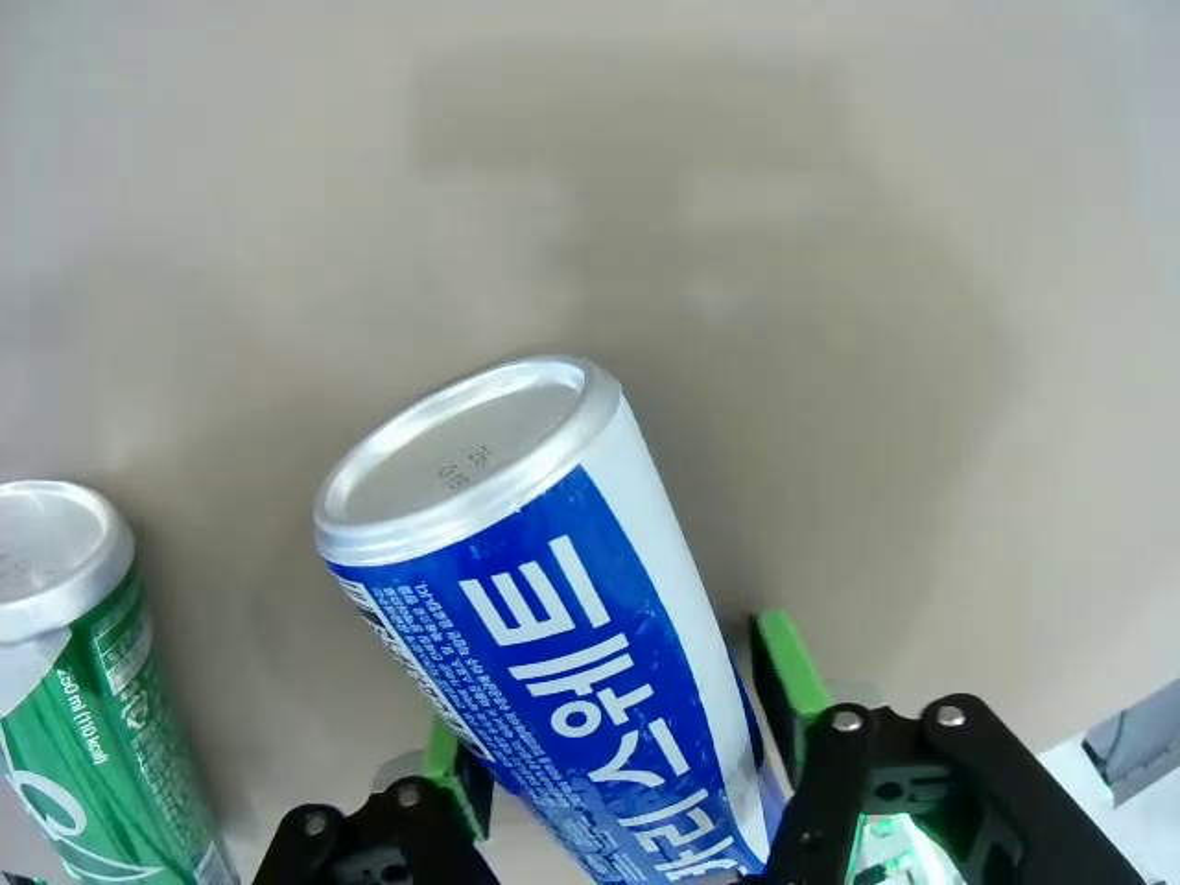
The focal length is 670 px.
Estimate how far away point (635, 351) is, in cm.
12.3
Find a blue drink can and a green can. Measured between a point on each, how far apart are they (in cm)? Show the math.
Blue drink can: pixel (572, 644), depth ≈ 8.6 cm
Green can: pixel (93, 719), depth ≈ 9.8 cm
Gap in the image plane ≈ 9.9 cm
Depth gap = 9.8 − 8.6 = 1.2 cm
Straight-line distance = √(gap in the image plane² + depth gap²) = √(9.9² + 1.2²) = 10.0 cm
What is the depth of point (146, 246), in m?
0.102
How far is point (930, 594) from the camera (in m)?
0.159
